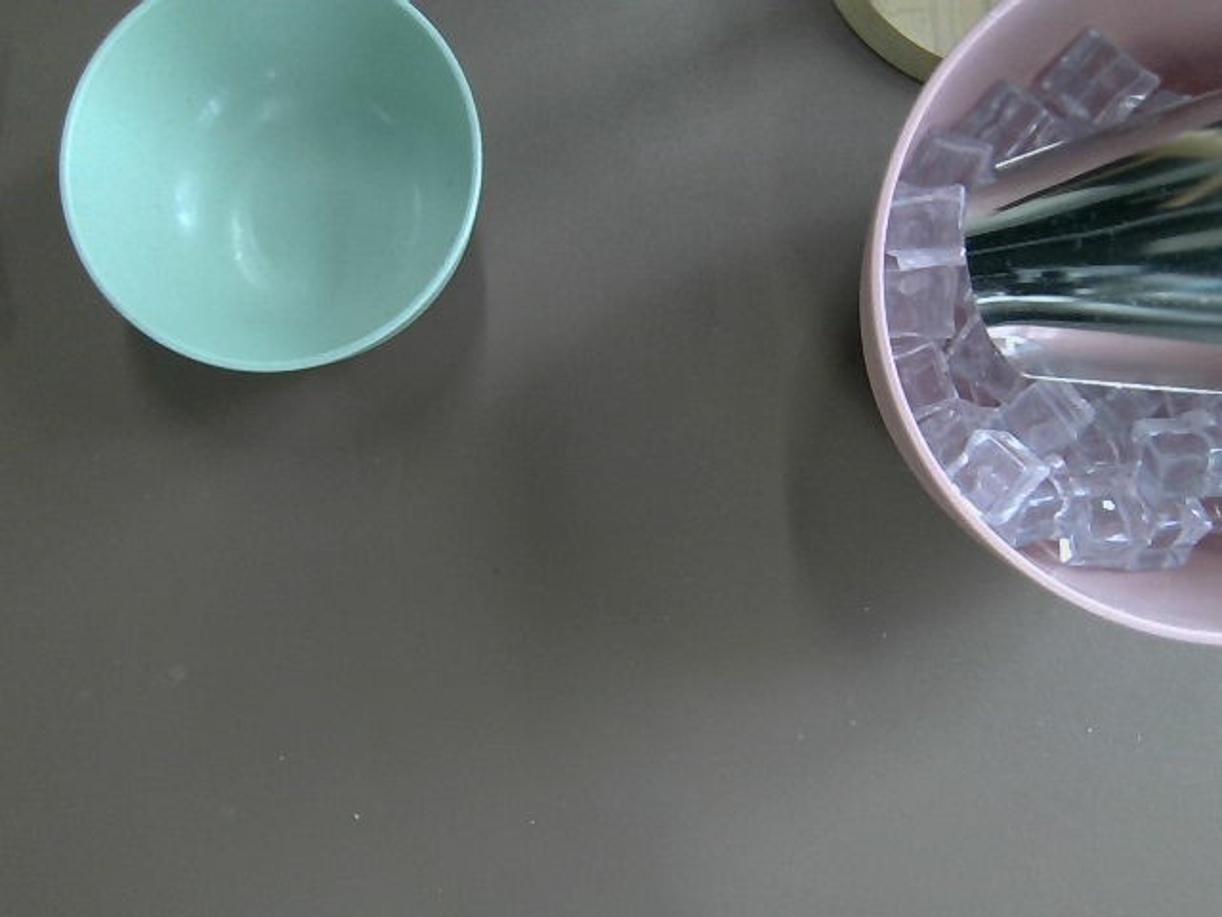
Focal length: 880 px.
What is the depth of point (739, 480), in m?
0.334
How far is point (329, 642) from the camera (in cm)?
32.9
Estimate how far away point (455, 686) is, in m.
0.329
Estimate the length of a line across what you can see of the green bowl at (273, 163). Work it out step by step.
Actual size ~ 13.1 cm
Opposite edges: (62, 185), (480, 185)
Size in the image = 480 - 62 = 418 px
